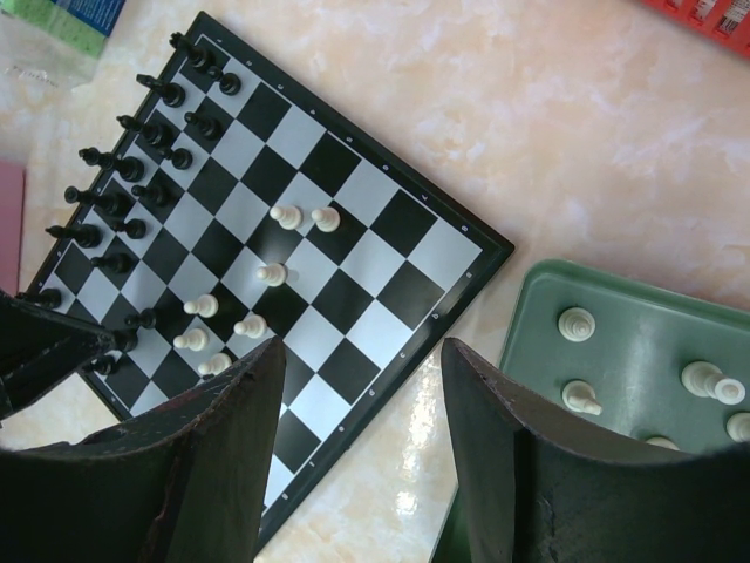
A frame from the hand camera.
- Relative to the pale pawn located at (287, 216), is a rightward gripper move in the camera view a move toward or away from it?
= away from
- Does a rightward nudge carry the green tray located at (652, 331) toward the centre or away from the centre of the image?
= away from the centre
